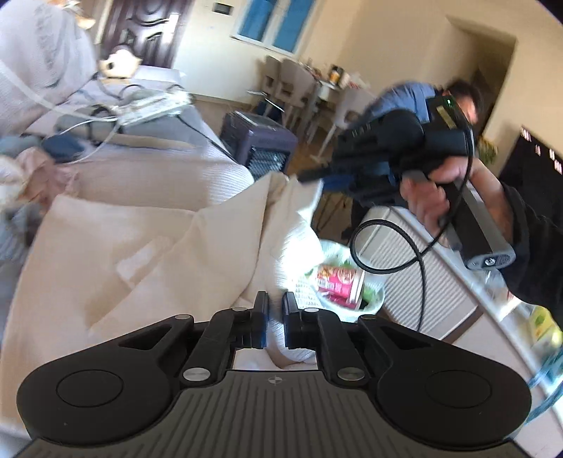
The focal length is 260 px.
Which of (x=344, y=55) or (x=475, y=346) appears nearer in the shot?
(x=475, y=346)

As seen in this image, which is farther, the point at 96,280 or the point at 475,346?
the point at 475,346

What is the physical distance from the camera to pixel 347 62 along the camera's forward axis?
303.7 cm

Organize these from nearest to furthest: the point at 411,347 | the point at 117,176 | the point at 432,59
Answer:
the point at 411,347, the point at 117,176, the point at 432,59

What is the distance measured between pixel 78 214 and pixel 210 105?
3.03m

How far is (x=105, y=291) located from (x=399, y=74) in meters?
3.33

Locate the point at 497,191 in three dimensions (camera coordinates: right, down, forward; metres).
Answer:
(0.194, -0.039, 0.165)

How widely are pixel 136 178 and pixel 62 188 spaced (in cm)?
14.1

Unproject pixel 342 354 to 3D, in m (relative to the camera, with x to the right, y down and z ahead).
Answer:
(0.020, 0.034, 0.069)

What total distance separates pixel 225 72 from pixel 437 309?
11.234ft

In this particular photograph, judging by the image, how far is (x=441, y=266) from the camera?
0.57m

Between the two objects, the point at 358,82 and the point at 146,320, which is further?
the point at 358,82

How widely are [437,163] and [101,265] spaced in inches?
14.32

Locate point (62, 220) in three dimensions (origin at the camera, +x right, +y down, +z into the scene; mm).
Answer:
(-270, -21, 259)

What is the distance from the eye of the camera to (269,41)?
283.5 cm

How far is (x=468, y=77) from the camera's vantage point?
213.9cm

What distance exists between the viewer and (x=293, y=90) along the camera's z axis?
2.34 meters

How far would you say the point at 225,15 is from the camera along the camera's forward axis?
2.36 m

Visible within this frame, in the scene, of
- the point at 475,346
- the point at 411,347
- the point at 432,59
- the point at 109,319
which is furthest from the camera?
the point at 432,59

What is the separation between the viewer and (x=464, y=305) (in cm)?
51.5

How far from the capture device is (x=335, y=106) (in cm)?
238.3

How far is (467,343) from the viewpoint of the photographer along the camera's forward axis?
1.649 ft

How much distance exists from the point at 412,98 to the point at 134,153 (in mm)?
998
